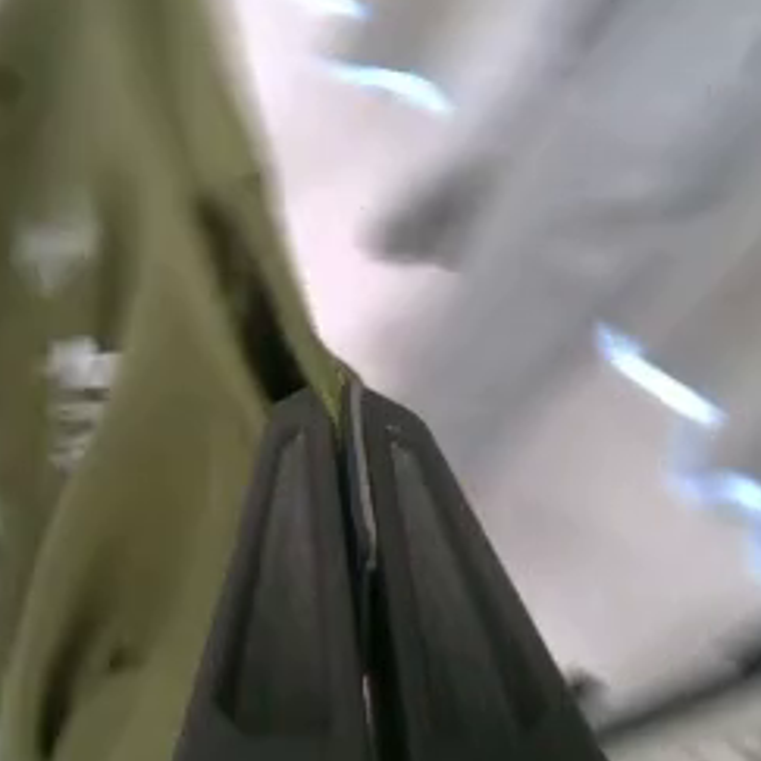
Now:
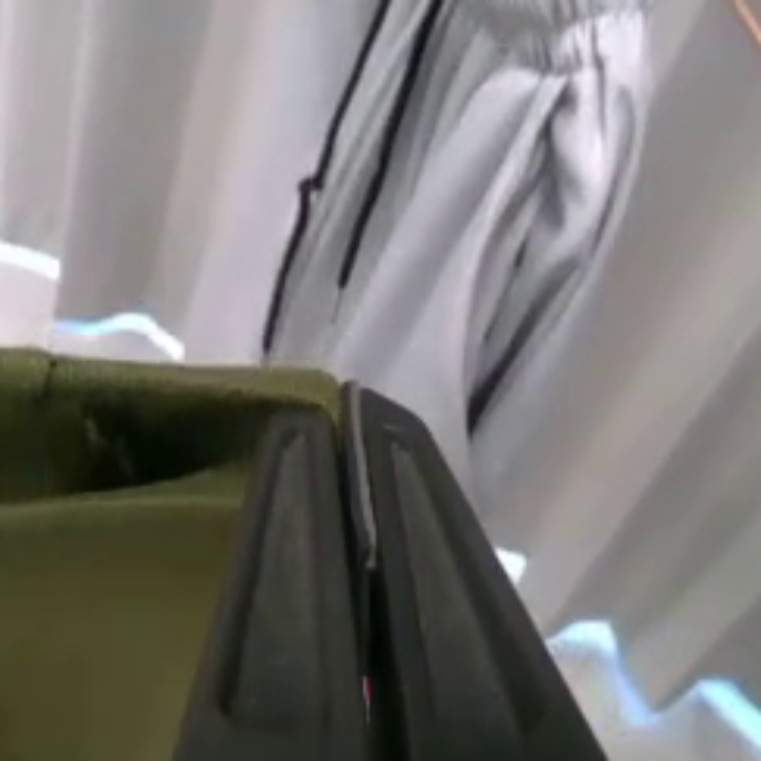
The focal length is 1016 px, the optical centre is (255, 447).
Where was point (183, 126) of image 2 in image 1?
out of view
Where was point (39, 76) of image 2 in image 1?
out of view
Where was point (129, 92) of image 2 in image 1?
out of view
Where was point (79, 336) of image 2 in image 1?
[359, 77]
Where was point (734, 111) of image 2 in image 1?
out of view
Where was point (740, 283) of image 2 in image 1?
out of view
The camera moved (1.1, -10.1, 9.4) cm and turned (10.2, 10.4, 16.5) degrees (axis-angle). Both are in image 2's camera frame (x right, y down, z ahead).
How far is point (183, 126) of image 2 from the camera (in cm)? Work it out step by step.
Match in image 1: out of view, so can't triangulate
Depth ≈ 132.5 cm
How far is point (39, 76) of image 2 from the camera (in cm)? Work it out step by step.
Match in image 1: out of view, so can't triangulate
Depth ≈ 141.5 cm
